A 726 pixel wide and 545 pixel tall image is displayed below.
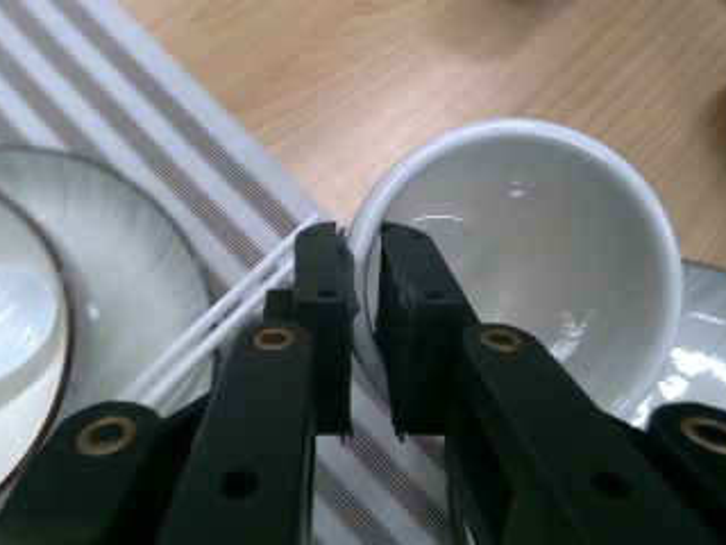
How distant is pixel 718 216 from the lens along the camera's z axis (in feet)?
0.88

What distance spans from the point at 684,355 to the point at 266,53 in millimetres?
249

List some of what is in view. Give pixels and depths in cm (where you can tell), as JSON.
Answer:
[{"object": "white saucer", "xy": [134, 257], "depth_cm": 21.0}, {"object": "white ribbed ceramic cup", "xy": [527, 248]}]

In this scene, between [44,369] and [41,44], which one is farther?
[41,44]

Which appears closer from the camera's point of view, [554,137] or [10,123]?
[554,137]

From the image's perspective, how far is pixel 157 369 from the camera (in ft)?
0.58

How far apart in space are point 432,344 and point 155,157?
212 mm

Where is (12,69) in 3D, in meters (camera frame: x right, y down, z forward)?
(-0.178, -0.104, 0.235)

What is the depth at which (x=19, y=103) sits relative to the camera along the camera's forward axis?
23.2cm

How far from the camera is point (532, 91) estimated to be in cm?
27.2

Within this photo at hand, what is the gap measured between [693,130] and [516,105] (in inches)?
3.89

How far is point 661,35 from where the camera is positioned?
0.961ft

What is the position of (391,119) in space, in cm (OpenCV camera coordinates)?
(1.4, -8.0, 25.7)

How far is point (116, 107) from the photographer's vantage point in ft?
0.78

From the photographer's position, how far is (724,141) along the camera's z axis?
11.03 inches

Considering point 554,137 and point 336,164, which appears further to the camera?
point 336,164

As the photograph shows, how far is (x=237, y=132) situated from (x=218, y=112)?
1.5 cm

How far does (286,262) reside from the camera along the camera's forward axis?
228 millimetres
